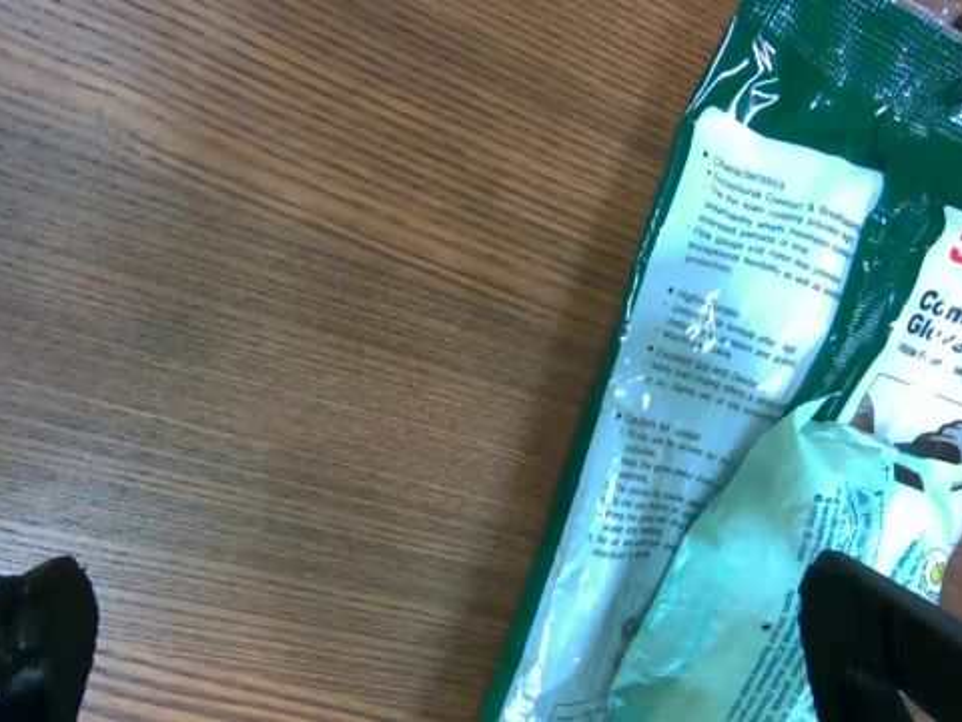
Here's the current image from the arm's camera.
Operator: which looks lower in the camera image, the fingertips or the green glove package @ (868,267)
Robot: In the camera image, the fingertips appear lower than the green glove package @ (868,267).
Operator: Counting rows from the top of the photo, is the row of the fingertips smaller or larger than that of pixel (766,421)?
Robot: The row number is larger for the fingertips.
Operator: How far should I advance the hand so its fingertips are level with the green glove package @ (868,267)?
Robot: Close to 3.5 in.
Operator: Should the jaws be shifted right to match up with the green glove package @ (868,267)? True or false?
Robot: true
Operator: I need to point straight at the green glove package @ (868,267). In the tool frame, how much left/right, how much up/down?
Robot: Go 4.2 in to the right and 0.8 in up.
